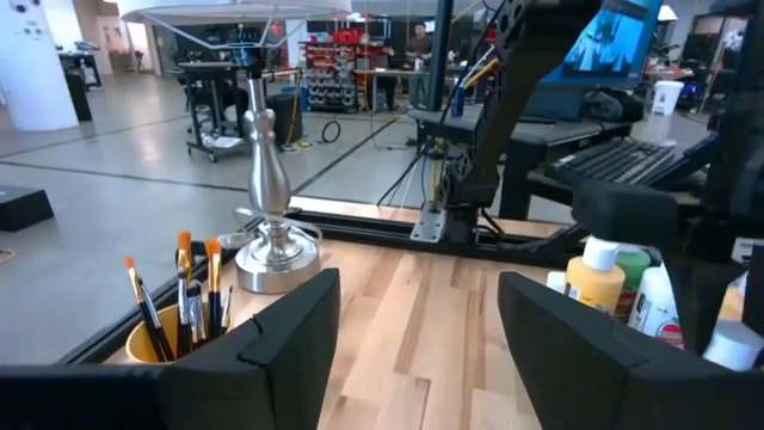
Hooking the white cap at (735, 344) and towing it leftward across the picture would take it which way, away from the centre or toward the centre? toward the centre
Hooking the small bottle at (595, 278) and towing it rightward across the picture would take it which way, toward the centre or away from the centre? away from the centre
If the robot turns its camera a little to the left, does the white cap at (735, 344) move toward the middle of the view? no
